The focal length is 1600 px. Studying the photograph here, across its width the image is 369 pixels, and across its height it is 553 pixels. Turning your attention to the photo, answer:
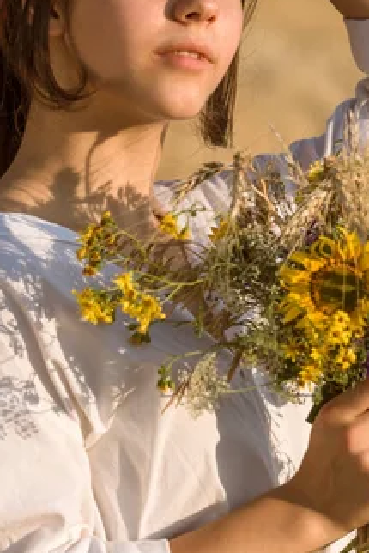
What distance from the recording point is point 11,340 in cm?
275

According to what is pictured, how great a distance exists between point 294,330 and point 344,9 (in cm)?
124

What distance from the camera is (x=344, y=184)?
8.51 ft

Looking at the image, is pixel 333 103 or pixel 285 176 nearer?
pixel 285 176

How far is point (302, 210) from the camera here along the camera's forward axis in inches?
103

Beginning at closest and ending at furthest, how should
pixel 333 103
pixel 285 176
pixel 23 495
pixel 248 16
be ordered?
pixel 23 495 → pixel 285 176 → pixel 248 16 → pixel 333 103

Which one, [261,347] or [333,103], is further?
[333,103]

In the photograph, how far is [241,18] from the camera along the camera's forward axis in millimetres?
3136

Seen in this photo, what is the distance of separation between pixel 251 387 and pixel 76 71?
0.79 metres

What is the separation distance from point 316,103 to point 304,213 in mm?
9246

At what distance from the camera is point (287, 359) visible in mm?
2630

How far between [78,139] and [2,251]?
0.40 meters

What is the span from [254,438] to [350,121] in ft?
2.33

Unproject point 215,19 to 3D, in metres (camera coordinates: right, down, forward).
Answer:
(0.06, -0.48, 2.98)

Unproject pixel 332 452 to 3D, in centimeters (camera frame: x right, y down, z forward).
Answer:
(25, 29, 268)

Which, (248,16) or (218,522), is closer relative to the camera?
(218,522)

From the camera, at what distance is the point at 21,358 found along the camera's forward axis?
9.02 ft

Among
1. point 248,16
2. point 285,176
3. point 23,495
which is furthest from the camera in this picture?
point 248,16

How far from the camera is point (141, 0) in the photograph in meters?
2.94

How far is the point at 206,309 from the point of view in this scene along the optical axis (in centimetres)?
274

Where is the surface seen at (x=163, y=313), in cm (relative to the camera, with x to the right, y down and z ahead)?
(-4, 6, 281)

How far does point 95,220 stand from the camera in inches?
124

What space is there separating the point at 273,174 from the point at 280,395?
0.39 metres
